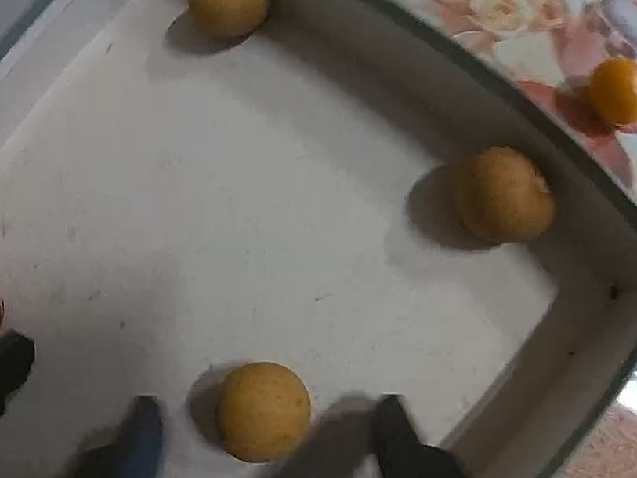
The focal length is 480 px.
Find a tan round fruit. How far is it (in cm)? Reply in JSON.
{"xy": [264, 412], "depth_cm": 11.2}
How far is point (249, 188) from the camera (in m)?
0.145
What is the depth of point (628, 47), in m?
0.122
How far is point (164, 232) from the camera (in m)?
0.150
